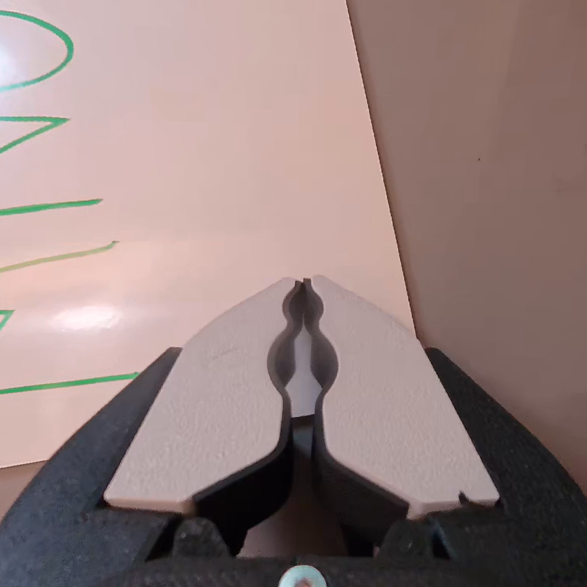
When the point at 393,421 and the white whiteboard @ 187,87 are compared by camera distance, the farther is the white whiteboard @ 187,87.
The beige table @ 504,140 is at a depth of 15 centimetres.
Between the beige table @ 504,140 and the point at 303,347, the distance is 11 centimetres.
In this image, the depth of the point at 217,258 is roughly 15 centimetres.
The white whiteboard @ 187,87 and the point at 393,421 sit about 15 centimetres from each other.
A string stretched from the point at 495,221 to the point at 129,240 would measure 14 centimetres.
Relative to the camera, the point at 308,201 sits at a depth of 15 centimetres.
